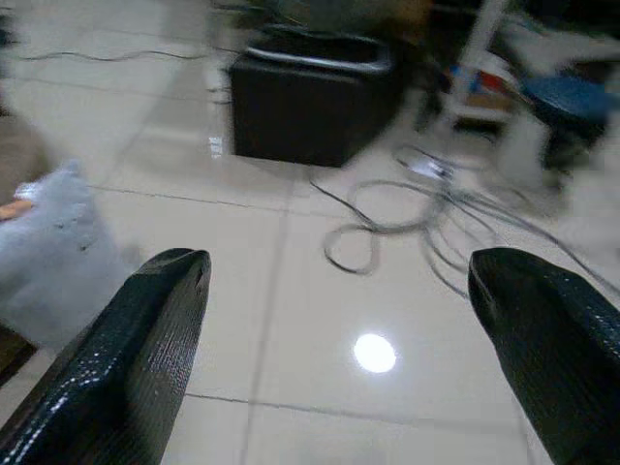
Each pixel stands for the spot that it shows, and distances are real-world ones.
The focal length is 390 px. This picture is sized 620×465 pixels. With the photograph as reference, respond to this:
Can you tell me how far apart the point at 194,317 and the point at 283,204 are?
1.042 metres

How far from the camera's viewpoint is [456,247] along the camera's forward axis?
41.75 inches

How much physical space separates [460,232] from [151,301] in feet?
3.683

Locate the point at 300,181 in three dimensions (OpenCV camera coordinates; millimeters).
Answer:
(-24, -147, 1191)

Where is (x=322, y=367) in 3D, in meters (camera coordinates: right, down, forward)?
(0.029, 0.291, 0.833)

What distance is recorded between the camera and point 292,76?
1.023 metres

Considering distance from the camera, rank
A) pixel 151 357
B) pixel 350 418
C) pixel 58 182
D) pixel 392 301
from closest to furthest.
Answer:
pixel 151 357 → pixel 58 182 → pixel 350 418 → pixel 392 301

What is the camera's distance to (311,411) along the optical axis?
77.5 cm

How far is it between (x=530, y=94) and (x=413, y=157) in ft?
1.226

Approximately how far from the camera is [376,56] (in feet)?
3.504

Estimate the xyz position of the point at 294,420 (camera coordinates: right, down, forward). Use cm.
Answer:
(-2.8, 36.9, 76.1)

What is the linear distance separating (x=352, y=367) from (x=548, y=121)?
83.4 centimetres

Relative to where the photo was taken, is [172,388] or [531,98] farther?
[531,98]

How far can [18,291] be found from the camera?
1.825ft

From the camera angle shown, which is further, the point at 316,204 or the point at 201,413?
the point at 316,204

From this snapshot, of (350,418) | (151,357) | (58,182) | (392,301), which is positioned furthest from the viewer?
(392,301)

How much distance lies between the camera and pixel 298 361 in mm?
837

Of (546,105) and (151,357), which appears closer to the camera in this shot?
(151,357)

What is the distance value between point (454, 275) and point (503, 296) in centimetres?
97.5

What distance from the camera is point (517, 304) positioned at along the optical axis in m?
0.082

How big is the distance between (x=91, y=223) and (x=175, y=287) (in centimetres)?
67.5

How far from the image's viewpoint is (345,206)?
3.711ft

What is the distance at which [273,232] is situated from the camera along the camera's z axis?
1052 millimetres
